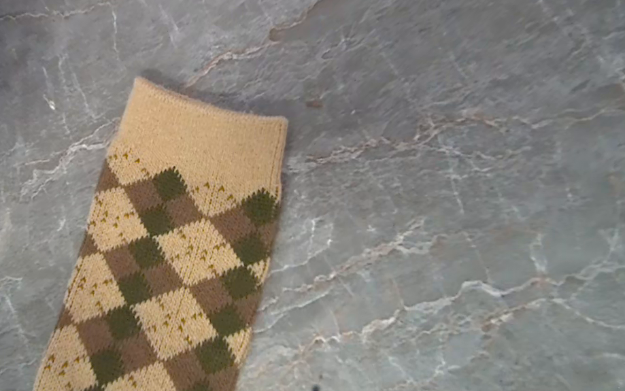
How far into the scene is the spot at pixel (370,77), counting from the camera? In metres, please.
0.176 metres from the camera.
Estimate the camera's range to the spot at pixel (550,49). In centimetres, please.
Estimated at 17.5 centimetres.
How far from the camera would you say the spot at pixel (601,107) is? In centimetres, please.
The depth is 17.5 centimetres.
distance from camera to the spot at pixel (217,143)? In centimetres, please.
Maybe 17.5 centimetres.
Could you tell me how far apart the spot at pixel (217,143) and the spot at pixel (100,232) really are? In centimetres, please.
My estimate is 5.9 centimetres.
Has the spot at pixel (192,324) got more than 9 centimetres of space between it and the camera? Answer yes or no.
Yes
